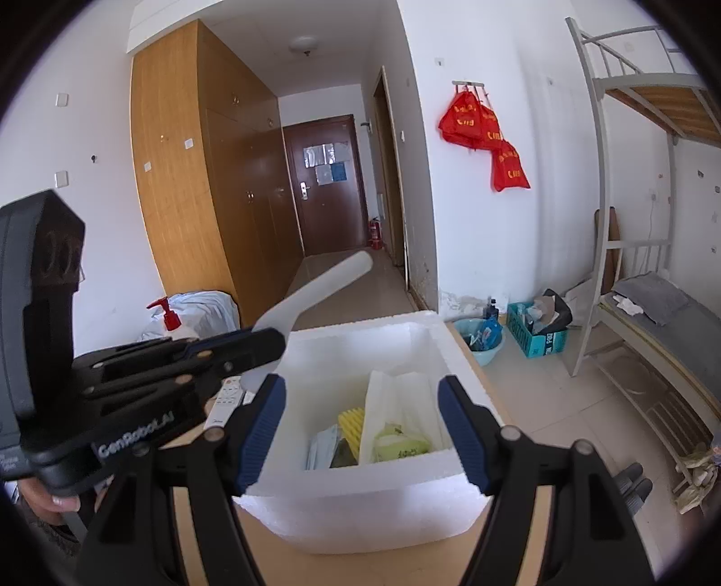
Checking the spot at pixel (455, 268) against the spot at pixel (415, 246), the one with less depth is the spot at pixel (455, 268).
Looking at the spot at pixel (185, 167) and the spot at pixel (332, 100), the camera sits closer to the spot at pixel (185, 167).
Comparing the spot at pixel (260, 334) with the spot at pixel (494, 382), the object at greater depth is the spot at pixel (494, 382).
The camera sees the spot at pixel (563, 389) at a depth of 1.14 meters.
